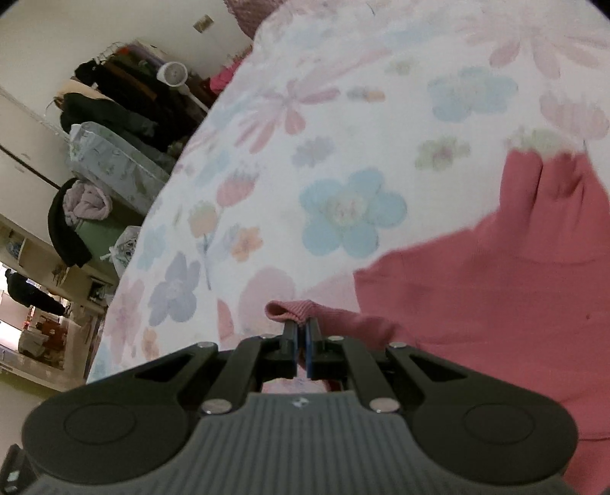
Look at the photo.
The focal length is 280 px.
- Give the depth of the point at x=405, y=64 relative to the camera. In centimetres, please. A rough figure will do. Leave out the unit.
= 43
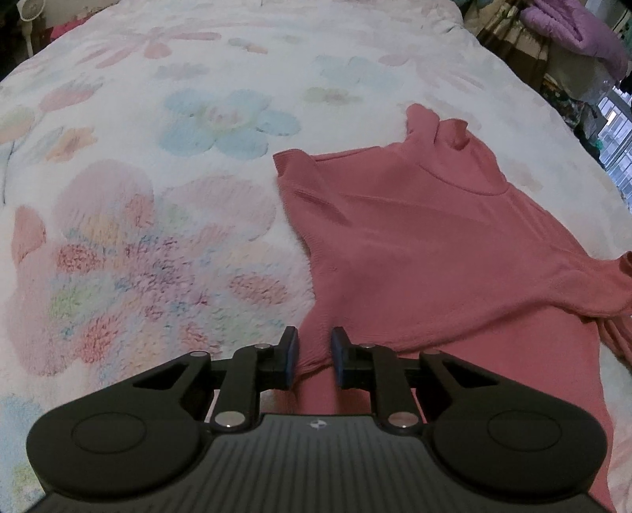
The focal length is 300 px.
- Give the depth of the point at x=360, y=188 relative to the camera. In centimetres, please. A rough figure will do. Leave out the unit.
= 24
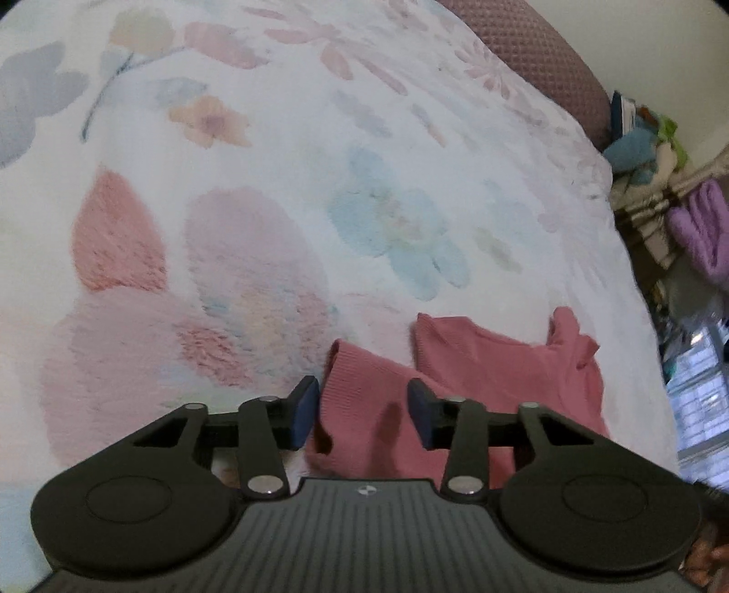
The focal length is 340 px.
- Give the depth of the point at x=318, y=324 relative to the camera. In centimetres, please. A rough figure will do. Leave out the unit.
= 18
